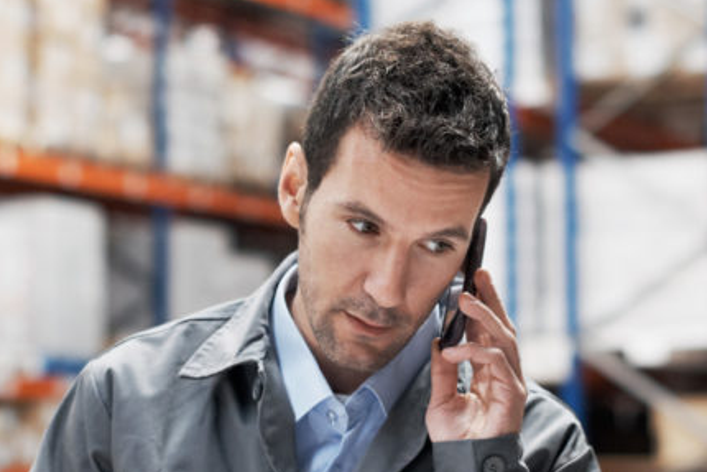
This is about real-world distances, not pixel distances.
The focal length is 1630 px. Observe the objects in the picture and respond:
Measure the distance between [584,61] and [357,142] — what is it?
4542 millimetres

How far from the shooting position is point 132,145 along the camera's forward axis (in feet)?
24.0

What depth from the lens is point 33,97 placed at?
679 centimetres

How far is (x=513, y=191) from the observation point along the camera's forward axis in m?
6.13

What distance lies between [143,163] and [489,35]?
1.88 metres

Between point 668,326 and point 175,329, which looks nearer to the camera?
point 175,329

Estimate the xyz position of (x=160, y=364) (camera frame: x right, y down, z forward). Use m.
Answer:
(-0.22, 0.15, 1.86)

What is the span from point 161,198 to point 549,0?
206 centimetres

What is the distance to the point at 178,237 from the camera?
7.73 metres

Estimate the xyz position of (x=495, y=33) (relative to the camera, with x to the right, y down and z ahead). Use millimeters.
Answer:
(532, -757, 6214)

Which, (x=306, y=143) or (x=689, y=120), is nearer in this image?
(x=306, y=143)

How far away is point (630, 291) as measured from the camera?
19.6 feet

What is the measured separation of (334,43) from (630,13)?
3155mm

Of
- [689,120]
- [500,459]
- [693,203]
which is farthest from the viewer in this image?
[689,120]

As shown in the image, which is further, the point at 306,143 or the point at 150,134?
the point at 150,134

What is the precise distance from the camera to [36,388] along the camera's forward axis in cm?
663

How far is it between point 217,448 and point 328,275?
227mm

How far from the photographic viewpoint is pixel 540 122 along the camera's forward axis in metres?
6.44

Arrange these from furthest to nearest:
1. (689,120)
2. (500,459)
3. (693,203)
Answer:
(689,120) → (693,203) → (500,459)

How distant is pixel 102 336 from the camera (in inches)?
287

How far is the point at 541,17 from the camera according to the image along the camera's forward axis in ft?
20.5

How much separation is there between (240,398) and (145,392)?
0.11m

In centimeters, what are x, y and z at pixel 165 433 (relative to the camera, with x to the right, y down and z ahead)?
(-21, 22, 180)
